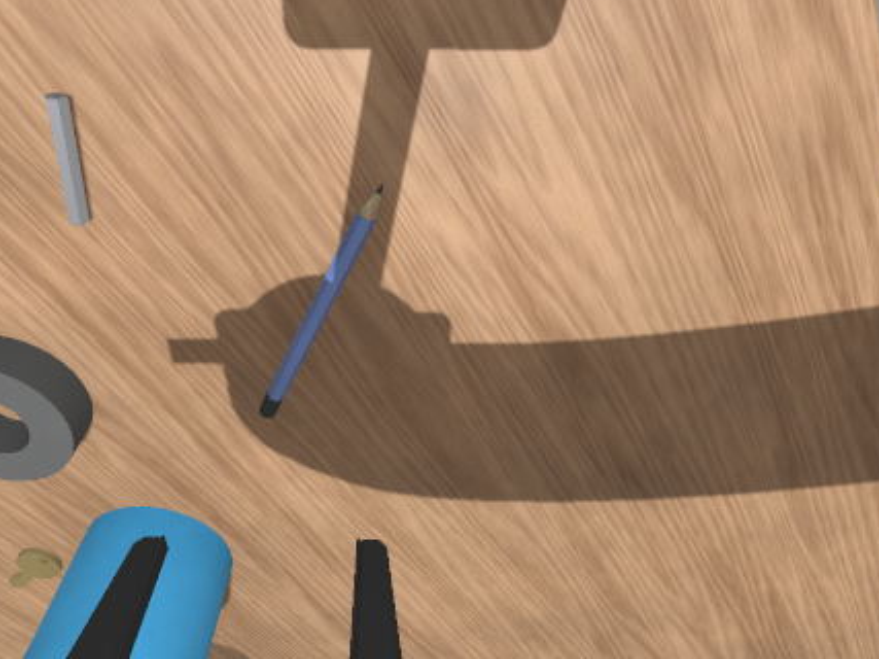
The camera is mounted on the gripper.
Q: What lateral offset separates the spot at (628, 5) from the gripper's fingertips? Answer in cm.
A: right 9.3
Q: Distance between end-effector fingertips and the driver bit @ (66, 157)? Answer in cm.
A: 14.5
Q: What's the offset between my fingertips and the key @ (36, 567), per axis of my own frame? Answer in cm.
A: left 17.0, down 20.1, forward 12.5
